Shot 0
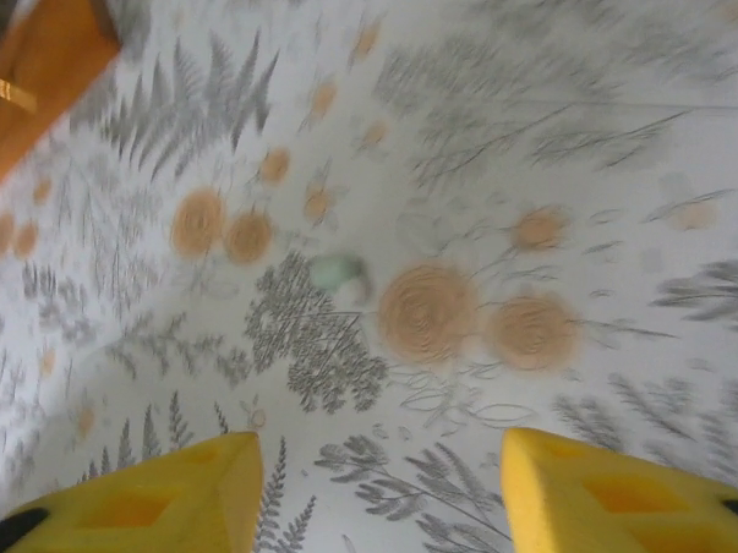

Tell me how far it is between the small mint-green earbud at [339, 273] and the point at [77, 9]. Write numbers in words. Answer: Thirty-three centimetres
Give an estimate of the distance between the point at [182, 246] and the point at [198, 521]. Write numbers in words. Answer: Twenty-three centimetres
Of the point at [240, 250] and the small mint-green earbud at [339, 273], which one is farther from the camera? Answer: The point at [240, 250]
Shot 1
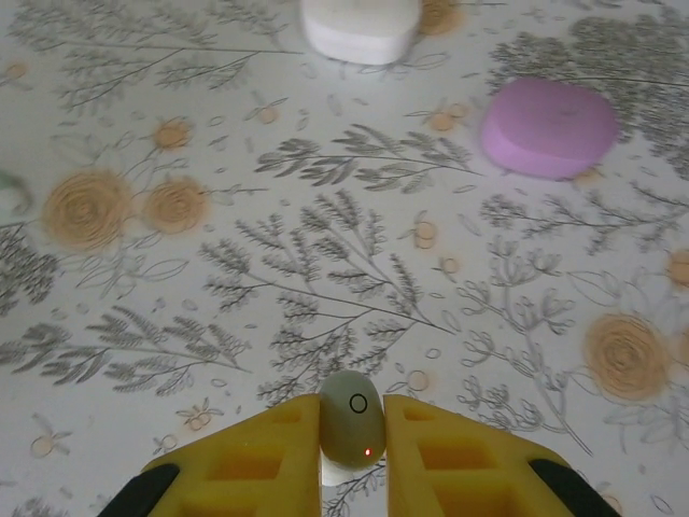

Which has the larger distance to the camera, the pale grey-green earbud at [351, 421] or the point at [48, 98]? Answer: The point at [48, 98]
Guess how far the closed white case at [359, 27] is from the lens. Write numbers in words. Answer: Twenty centimetres
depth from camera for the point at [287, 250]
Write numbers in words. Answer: Twenty centimetres
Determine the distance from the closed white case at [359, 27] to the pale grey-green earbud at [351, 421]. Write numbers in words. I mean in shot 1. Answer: Eighteen centimetres
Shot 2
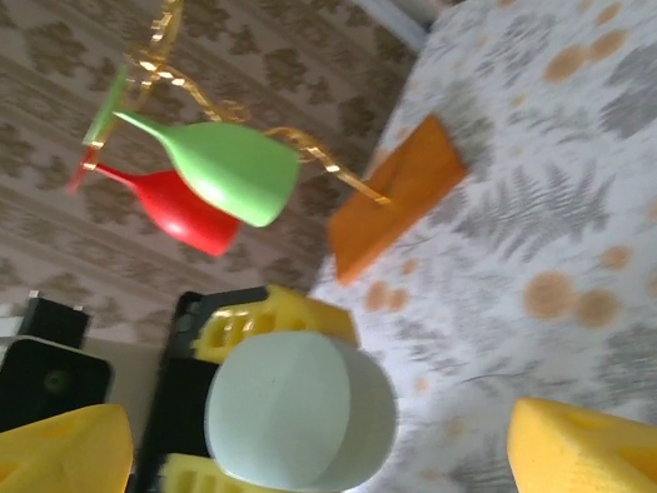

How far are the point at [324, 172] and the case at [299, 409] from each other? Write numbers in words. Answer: Sixty-seven centimetres
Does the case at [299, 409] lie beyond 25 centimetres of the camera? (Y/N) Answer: N
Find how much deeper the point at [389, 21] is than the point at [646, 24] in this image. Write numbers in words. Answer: Thirty-six centimetres
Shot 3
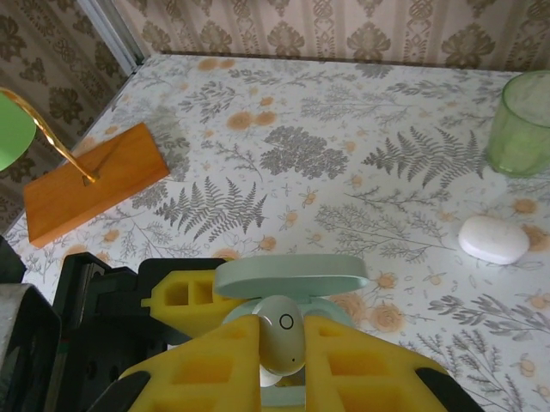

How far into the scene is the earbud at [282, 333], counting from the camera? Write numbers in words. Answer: Nine centimetres
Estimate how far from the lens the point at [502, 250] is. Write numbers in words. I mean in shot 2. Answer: Forty-four centimetres
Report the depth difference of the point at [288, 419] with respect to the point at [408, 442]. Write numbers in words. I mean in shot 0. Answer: Three centimetres
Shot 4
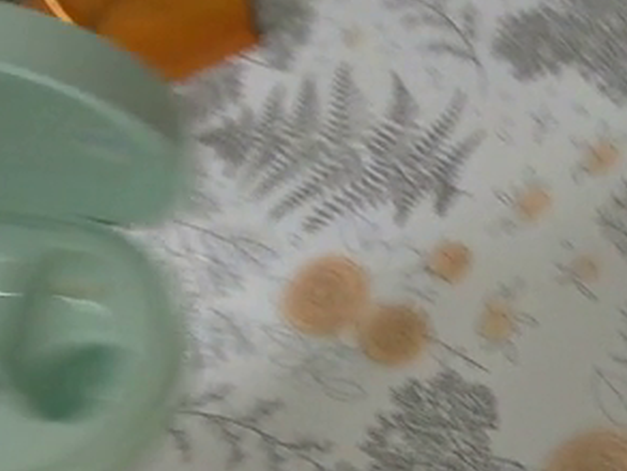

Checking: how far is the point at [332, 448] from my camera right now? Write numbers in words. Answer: Thirty-three centimetres
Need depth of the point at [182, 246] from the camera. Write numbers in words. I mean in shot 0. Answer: Twenty-seven centimetres
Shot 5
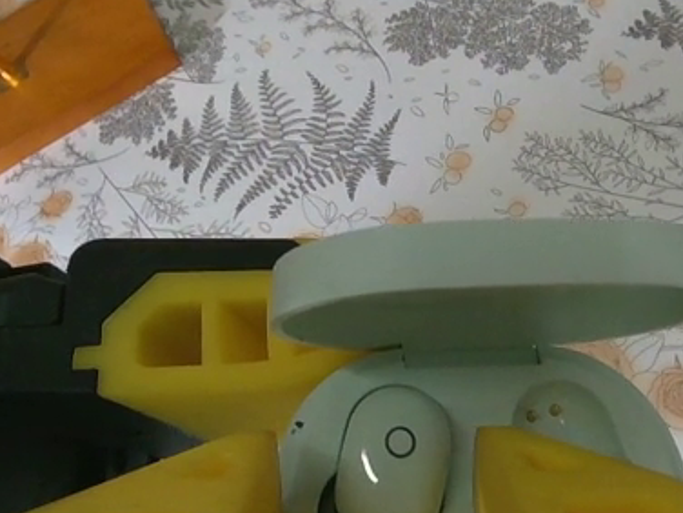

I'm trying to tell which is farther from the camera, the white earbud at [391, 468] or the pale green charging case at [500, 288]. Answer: The white earbud
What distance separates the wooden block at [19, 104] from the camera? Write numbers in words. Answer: Forty-seven centimetres
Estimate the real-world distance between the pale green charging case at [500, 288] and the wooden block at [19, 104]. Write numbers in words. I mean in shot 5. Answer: Forty-six centimetres
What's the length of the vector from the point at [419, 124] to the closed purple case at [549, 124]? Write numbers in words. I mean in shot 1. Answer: Six centimetres
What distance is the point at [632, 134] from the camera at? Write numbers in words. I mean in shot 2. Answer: Thirty-eight centimetres
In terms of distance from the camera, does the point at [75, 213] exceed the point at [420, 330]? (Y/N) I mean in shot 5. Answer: Y
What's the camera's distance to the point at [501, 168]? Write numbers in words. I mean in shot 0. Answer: Nineteen centimetres
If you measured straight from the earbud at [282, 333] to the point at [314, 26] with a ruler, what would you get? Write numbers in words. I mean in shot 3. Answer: Fifty-six centimetres
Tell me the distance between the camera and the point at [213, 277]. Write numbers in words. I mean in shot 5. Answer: Eleven centimetres
